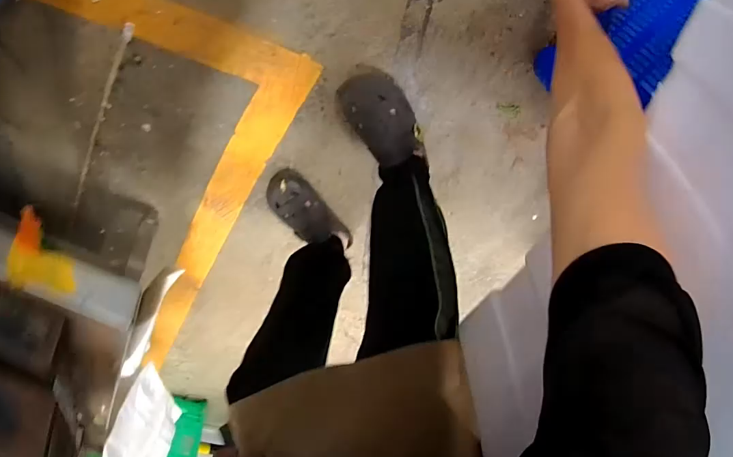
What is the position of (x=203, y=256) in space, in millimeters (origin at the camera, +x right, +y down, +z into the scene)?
(-390, 76, 965)

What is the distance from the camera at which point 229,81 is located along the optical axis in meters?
0.621

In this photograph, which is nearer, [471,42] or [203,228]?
[471,42]

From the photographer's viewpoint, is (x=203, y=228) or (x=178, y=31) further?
(x=203, y=228)

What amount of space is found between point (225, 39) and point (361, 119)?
25.3 cm

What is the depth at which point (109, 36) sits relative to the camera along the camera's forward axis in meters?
0.510

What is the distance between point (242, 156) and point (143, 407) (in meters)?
0.548

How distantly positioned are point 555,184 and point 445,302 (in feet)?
0.889

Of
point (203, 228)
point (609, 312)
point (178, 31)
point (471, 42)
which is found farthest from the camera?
point (203, 228)

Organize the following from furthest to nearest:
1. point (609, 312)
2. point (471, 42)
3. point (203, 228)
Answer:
point (203, 228)
point (471, 42)
point (609, 312)

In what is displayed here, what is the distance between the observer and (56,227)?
84.5 cm

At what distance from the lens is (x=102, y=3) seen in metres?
0.468

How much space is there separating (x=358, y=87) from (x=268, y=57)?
0.490 feet

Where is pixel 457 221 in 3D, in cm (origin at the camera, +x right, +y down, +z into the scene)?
(20.8, -1.2, 95.1)

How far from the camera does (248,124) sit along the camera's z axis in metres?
0.685

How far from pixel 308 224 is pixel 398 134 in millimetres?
257

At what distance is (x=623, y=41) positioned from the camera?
471mm

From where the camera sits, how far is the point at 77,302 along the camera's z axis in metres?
0.209

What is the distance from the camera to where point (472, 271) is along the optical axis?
112.6cm

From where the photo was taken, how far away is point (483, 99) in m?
0.704

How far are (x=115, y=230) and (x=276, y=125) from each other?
0.498m

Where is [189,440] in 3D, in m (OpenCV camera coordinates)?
(-0.782, 1.017, 1.654)
